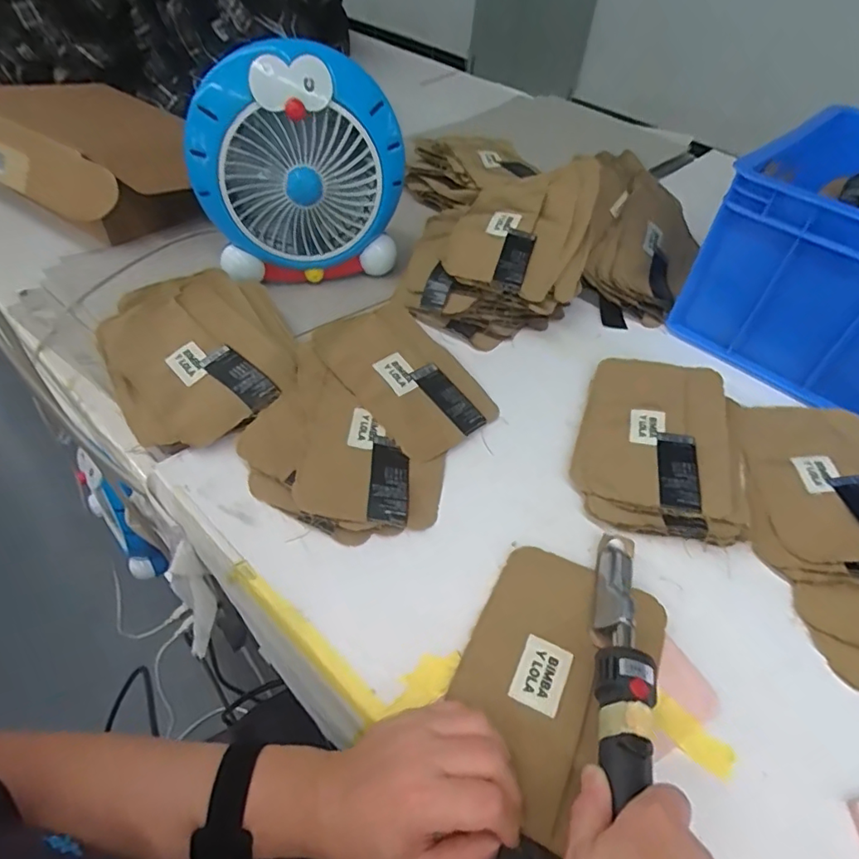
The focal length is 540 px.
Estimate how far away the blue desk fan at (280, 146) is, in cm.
65.7
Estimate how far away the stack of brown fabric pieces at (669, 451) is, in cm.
54.0
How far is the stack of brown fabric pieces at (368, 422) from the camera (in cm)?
58.5
